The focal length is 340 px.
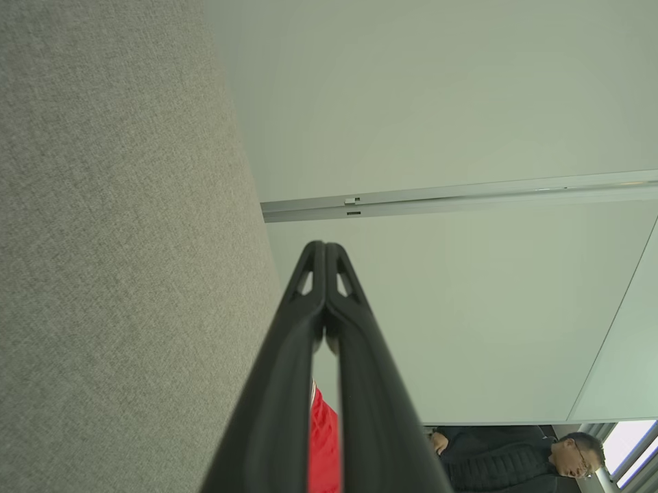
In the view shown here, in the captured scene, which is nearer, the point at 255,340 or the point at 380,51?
the point at 255,340

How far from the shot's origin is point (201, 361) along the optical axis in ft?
0.862

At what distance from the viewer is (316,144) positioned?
0.725 metres

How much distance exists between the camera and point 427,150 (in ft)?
2.395

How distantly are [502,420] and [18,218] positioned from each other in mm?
1511

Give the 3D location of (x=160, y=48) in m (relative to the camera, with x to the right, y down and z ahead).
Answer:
(-0.120, -0.142, 0.226)

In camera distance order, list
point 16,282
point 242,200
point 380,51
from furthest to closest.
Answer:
point 380,51, point 242,200, point 16,282

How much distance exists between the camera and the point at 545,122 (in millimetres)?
693

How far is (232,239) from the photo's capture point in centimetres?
32.8

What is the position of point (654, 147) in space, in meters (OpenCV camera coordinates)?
(0.693, -0.211, 0.706)

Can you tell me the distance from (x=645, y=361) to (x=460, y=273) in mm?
753

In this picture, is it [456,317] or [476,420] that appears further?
[476,420]

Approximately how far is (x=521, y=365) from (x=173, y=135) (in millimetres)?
1243

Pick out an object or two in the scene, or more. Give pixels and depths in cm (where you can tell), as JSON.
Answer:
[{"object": "person", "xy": [518, 456]}, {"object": "garment", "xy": [324, 441], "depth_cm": 56.3}]

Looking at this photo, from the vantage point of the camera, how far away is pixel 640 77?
636mm

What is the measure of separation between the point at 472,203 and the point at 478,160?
0.104 meters

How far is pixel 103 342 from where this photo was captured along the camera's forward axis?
172mm

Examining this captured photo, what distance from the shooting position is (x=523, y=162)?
0.742 meters
